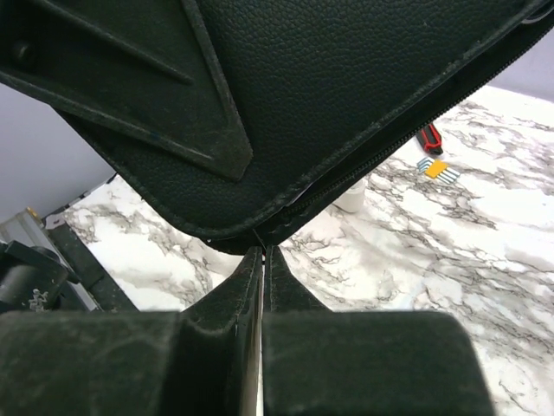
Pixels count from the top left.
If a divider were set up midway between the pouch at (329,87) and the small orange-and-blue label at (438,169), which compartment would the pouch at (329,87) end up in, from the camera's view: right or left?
left
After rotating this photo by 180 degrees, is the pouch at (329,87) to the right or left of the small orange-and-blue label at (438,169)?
right
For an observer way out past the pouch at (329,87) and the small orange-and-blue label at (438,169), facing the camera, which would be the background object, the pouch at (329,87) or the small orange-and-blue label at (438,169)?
the pouch
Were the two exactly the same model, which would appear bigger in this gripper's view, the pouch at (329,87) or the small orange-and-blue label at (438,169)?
the pouch
